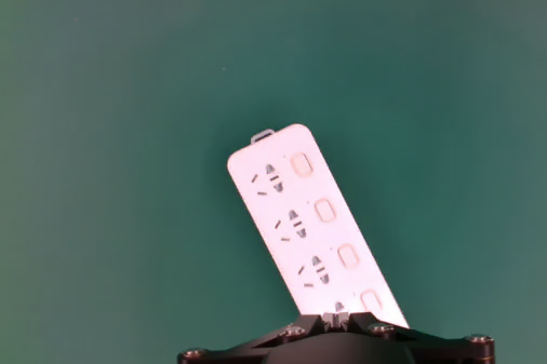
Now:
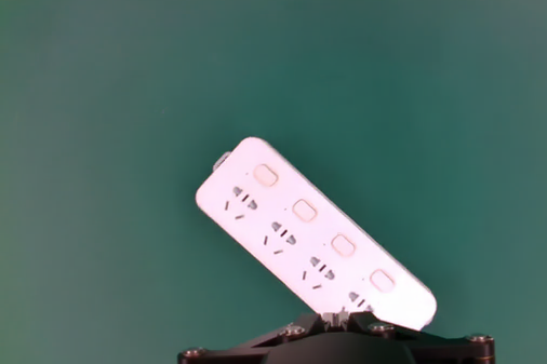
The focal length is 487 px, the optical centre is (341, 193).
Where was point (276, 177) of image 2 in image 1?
[310, 169]
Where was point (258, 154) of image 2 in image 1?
[301, 143]
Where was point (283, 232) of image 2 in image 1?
[297, 223]
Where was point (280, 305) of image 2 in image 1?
[264, 290]
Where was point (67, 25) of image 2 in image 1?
out of view
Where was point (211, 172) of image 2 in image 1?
[249, 143]
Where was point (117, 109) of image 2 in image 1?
[180, 50]
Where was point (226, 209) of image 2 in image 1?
[252, 181]
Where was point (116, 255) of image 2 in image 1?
[124, 186]
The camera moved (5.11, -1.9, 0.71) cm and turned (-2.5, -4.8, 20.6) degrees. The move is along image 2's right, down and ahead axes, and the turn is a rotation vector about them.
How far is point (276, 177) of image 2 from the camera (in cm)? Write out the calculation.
In image 1: (310, 169)
Lens distortion: small
Corrected for the turn = (310, 169) rotated by (2.5, 4.8, -20.6) degrees = (340, 153)
Parallax in x = 340 − 276 = 64 px
Pixels from centre = 340 − 341 = -1 px
Depth = (focal length × move right − pixels from centre × move ahead) ÷ parallax = (487 × 5.11 − (-1) × 0.71) ÷ 64 = (2488.57 − (-0.71)) ÷ 64 = 2489.28 ÷ 64 = 38.9 cm
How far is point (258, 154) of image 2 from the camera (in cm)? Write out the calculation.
In image 1: (301, 143)
Lens distortion: small
Corrected for the turn = (301, 143) rotated by (2.5, 4.8, -20.6) degrees = (322, 132)
Parallax in x = 322 − 258 = 64 px
Pixels from centre = 322 − 341 = -19 px
Depth = (focal length × move right − pixels from centre × move ahead) ÷ parallax = (487 × 5.11 − (-19) × 0.71) ÷ 64 = (2488.57 − (-13.49)) ÷ 64 = 2502.06 ÷ 64 = 39.1 cm
